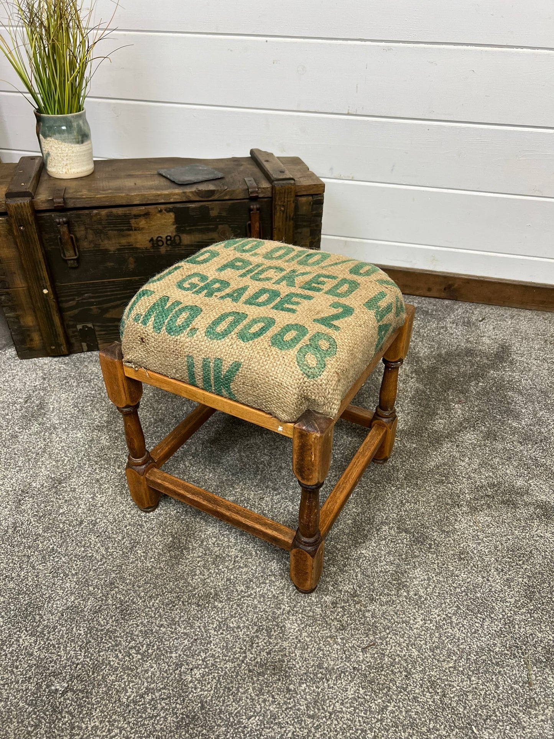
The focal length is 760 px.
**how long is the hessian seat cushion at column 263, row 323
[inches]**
14.7 inches

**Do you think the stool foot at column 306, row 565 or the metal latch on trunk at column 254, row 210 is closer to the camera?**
the stool foot

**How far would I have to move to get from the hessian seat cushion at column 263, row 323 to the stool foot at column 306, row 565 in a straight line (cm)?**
33.7 centimeters

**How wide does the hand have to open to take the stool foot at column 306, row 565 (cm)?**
4.4 centimeters

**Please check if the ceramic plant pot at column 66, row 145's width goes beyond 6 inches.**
no

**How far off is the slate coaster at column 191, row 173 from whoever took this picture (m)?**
1.459 meters

